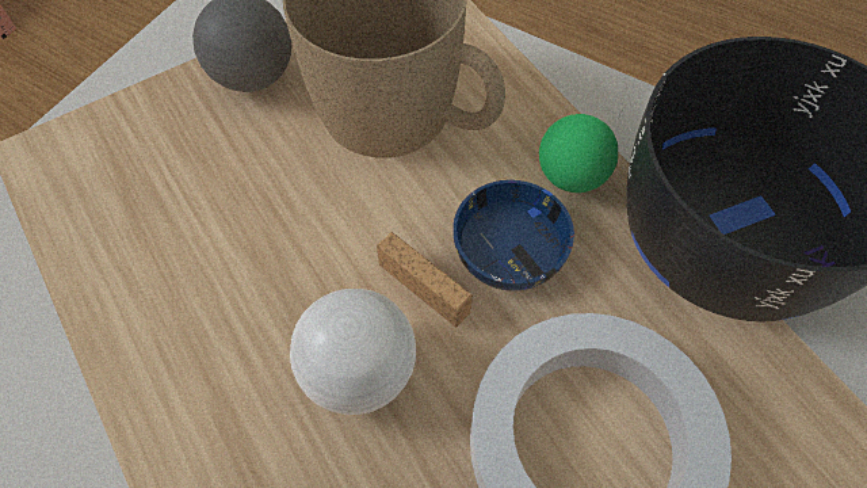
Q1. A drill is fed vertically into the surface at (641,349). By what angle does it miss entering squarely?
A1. ~0 degrees.

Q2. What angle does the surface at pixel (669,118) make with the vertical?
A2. ~8 degrees.

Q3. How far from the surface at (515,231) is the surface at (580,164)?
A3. ~0.049 m.

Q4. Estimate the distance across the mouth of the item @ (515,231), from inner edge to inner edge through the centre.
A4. ~0.059 m.

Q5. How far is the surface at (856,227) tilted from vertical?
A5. ~15 degrees.

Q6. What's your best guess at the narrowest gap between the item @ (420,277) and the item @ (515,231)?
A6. ~0.013 m.

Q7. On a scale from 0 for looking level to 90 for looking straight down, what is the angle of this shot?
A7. ~60 degrees.

